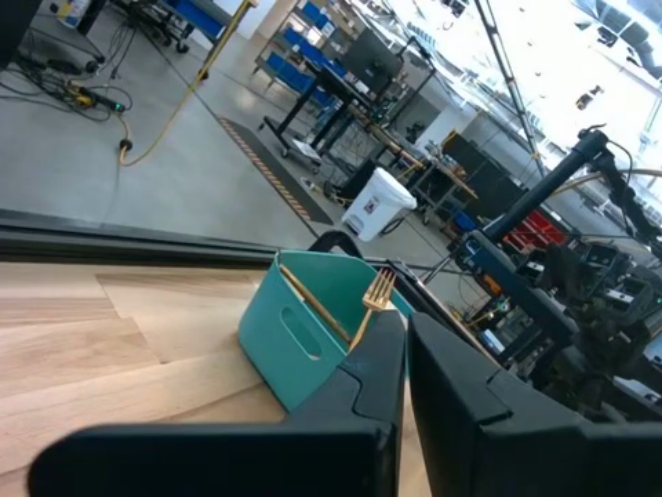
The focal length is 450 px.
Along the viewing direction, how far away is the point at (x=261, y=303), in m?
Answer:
Somewhere near 0.376 meters.
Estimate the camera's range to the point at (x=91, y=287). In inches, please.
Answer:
It's roughly 12.8 inches from the lens.
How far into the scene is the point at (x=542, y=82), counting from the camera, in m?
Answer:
I'd say 4.213 meters.
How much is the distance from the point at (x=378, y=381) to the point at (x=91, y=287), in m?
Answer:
approx 0.312 meters
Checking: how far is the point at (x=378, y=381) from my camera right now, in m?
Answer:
I'd say 0.069 meters.
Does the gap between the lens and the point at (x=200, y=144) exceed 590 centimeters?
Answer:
nope
